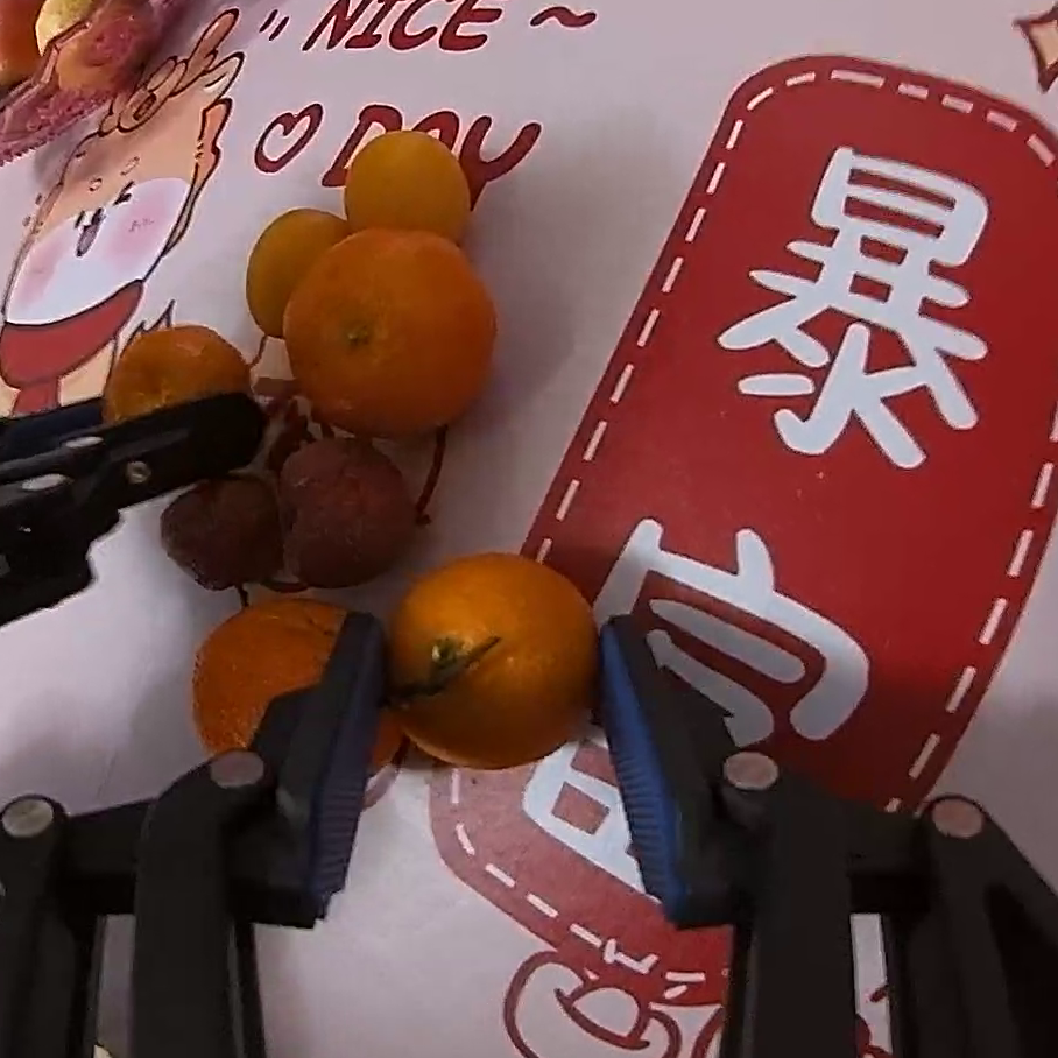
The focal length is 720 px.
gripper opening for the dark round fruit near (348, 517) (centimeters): 2.8
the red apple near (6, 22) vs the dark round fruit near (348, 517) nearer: dark round fruit
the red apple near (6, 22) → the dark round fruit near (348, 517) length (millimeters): 379
